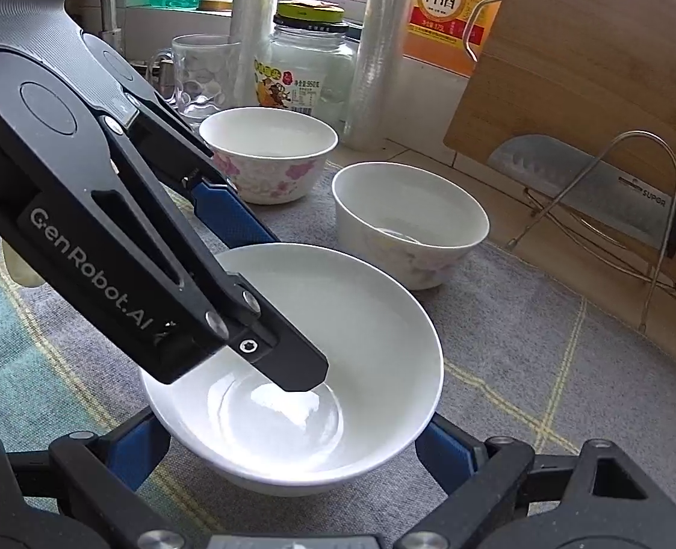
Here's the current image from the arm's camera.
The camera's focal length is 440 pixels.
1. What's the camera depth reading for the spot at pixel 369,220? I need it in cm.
33.6 centimeters
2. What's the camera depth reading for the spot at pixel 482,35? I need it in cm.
41.3 centimeters
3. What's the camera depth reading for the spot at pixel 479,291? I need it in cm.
31.1 centimeters
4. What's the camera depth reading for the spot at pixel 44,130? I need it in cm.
7.4 centimeters
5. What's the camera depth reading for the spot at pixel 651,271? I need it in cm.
36.5 centimeters
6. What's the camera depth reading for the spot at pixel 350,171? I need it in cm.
31.1 centimeters
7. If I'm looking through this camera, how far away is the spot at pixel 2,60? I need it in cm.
7.2 centimeters
